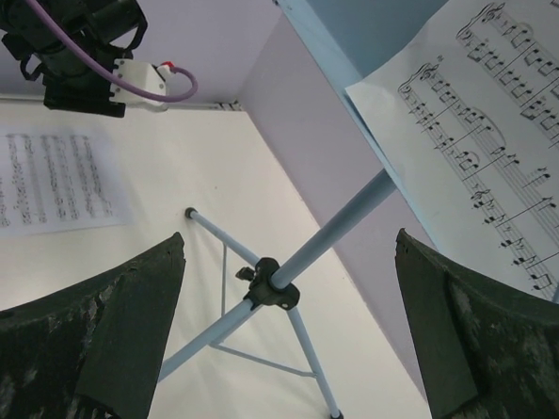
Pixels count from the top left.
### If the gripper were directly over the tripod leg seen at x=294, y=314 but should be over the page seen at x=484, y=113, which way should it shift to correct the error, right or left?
right

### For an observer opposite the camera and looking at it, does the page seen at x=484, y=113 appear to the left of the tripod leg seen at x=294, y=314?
yes

